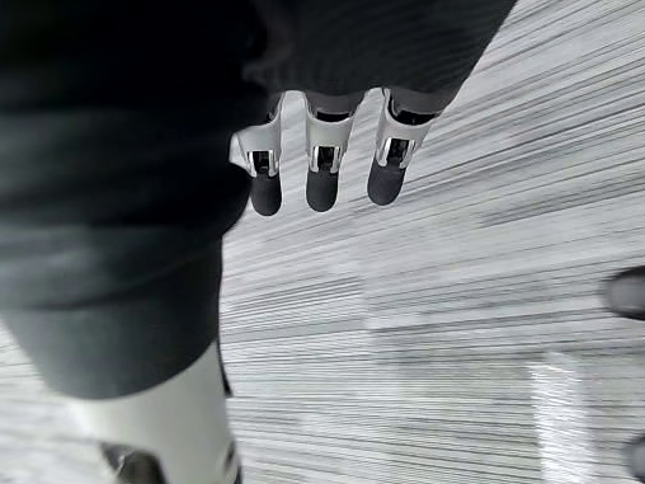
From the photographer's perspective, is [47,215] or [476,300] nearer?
[47,215]

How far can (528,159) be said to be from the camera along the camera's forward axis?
55.7cm

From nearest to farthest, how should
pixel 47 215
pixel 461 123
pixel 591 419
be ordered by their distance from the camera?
pixel 47 215 < pixel 591 419 < pixel 461 123

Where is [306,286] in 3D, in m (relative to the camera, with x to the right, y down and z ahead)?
(-0.033, 0.091, 0.781)

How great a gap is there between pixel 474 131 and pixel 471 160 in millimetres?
44

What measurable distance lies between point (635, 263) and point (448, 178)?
10.05 inches

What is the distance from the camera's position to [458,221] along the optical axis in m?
0.611

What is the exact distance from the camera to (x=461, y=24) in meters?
0.077

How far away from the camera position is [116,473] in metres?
0.069

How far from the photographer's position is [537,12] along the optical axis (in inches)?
21.83

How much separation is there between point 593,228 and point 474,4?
0.548 metres

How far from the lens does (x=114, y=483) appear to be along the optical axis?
0.072 m

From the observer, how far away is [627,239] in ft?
1.635

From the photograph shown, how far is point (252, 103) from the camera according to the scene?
2.41 inches

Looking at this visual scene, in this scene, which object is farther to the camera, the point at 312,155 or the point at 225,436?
the point at 312,155

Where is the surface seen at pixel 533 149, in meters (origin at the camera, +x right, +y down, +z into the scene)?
(0.293, -0.129, 0.554)

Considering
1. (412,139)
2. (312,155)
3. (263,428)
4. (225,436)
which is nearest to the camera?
(225,436)

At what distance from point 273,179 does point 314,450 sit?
72.4 centimetres

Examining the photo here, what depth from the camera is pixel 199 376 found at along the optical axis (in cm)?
6.7

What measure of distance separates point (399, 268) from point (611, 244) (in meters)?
0.284

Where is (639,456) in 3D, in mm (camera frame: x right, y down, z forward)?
(378, 257, 482)

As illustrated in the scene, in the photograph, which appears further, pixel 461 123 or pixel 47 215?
pixel 461 123

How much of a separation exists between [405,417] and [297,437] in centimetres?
25.1
